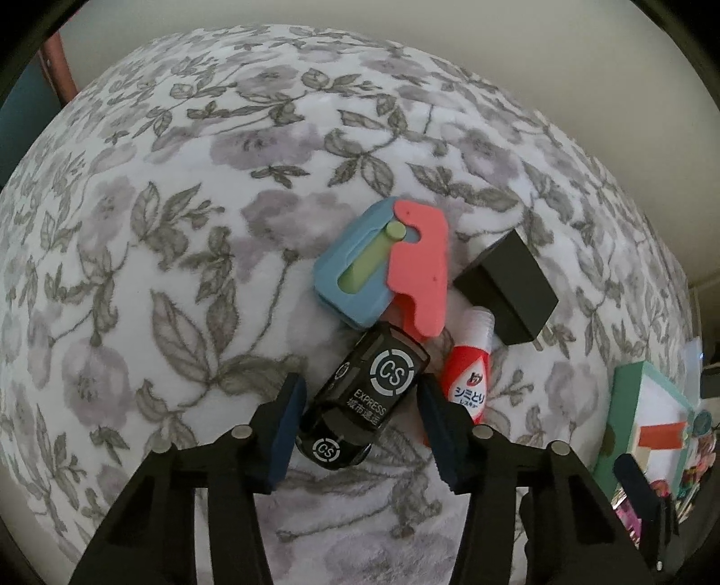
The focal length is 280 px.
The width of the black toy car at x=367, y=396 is 2.9 centimeters.
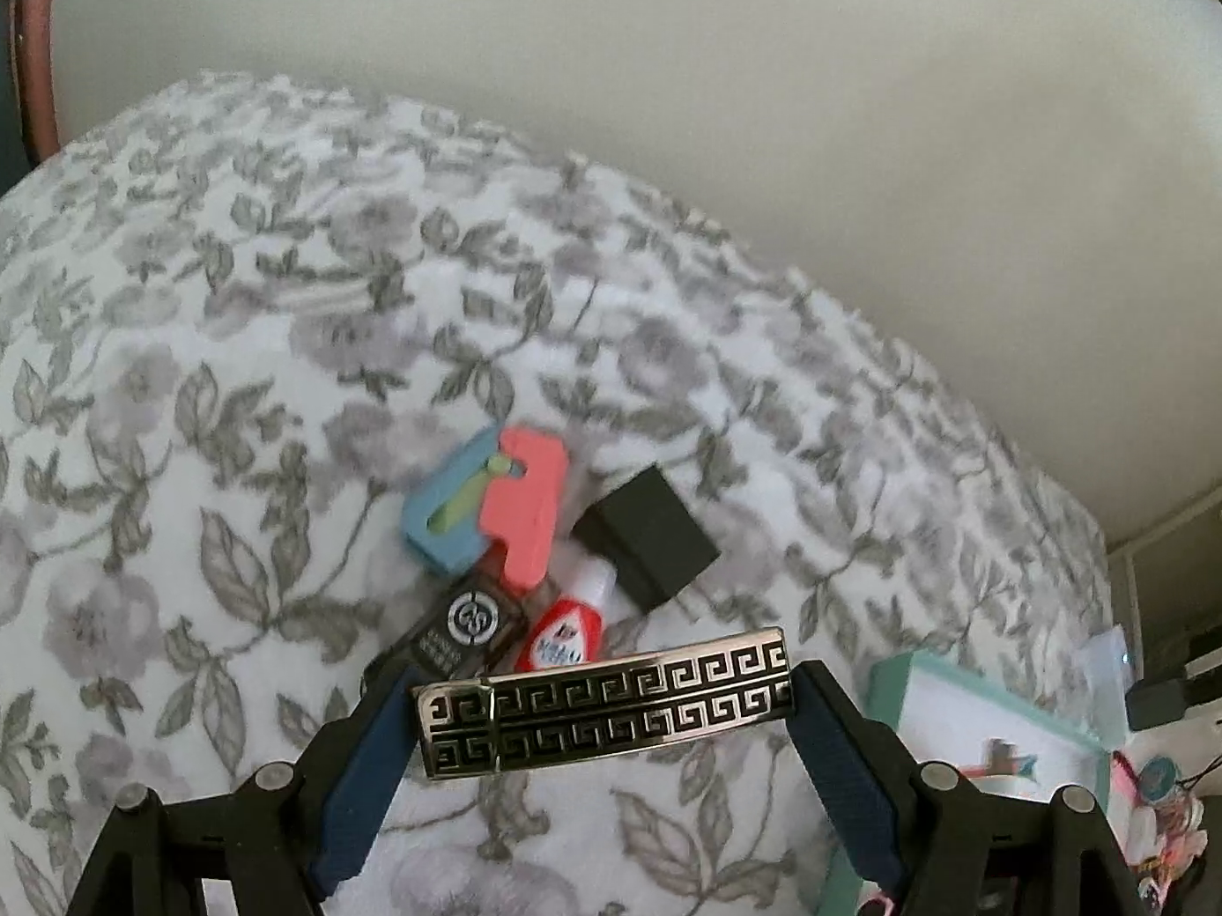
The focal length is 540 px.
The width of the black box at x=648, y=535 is 4.0 centimeters.
